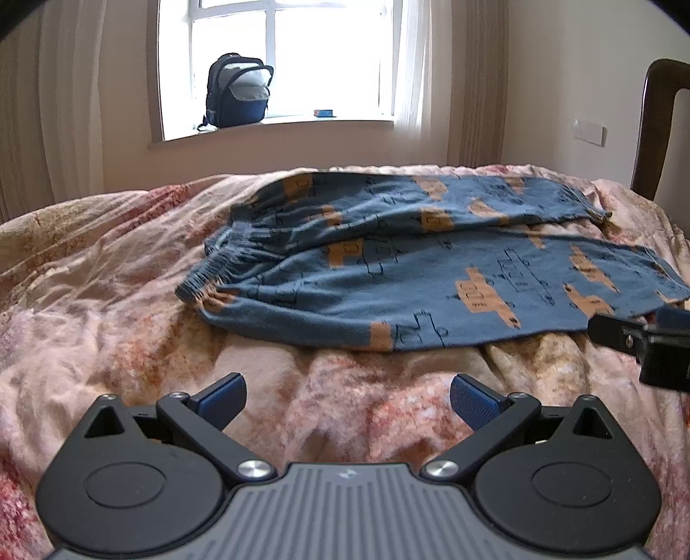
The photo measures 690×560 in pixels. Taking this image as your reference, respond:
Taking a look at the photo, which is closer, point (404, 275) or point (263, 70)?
point (404, 275)

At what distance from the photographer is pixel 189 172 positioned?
56.51 inches

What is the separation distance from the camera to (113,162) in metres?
1.226

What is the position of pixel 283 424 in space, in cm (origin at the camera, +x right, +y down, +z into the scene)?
(-4.4, 8.6, 20.0)

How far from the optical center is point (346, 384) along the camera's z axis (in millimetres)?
224

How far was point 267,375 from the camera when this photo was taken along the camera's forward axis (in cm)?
23.0

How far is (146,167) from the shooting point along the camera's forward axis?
132.8 centimetres

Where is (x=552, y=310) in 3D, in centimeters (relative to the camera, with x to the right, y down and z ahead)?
(21.6, 1.4, 29.2)

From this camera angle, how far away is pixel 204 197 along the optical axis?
47.1cm

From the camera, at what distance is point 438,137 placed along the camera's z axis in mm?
1509

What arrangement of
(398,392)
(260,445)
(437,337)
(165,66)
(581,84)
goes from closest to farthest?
(260,445)
(398,392)
(437,337)
(581,84)
(165,66)

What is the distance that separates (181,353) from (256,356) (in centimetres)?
7.4

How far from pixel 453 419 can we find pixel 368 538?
177 millimetres

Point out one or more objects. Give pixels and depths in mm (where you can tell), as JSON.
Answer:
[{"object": "dark backpack", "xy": [239, 97], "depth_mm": 1367}, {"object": "dark wooden headboard", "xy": [660, 129]}, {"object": "pink floral quilt", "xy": [108, 310], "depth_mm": 303}]

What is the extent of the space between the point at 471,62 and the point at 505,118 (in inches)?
14.97

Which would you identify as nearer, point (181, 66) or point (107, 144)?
point (107, 144)

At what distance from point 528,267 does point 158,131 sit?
5.561ft

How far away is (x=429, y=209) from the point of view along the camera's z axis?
0.426 meters
